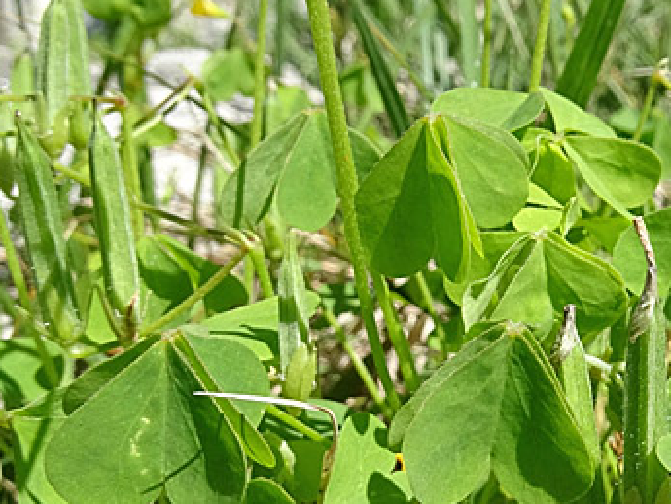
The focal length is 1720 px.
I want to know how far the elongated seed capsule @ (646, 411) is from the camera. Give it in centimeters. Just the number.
11.3
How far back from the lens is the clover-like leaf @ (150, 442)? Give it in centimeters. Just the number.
12.1
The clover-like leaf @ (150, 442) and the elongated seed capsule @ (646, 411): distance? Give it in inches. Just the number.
1.4
